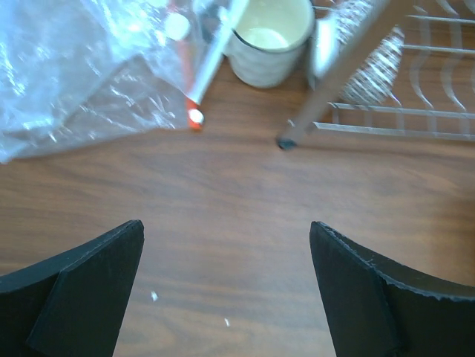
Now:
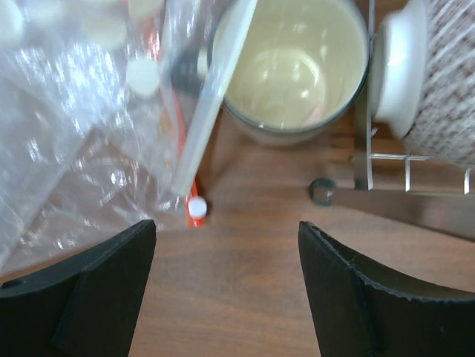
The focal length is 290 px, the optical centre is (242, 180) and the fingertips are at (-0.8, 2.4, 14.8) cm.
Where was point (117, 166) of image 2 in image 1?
[143, 84]
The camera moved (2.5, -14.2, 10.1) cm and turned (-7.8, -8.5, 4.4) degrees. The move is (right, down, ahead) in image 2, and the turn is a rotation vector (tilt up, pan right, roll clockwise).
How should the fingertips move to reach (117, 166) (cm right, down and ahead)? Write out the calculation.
Same point in image 1: (143, 84)
Lens distortion: small
With the camera's turn undone = (143, 84) rotated by (7.8, 8.5, -4.4) degrees = (177, 49)
Disparity in y = 49 − 166 = -117 px
Pixels from centre = 49 − 180 = -131 px
Depth = (focal length × move down − pixels from centre × move ahead) / disparity = (290 × (-14.2) − (-131) × 10.1) / (-117) = (-4118 − (-1323.1)) / (-117) = -2794.9 / (-117) = 23.9 cm
Right of the camera = (x − centre x) × depth / focal length = (117 − 242) × 23.9 / 290 = -10.3 cm
Down from the camera = (y − centre y) × depth / focal length = (166 − 180) × 23.9 / 290 = -1.2 cm
From the fingertips = (right, down, depth) − fingertips = (-10.3, -1.2, 23.9) − (-0.8, 2.4, 14.8) = (-9.5, -3.6, 9.1) cm
Would the fingertips close on that exact spot? no
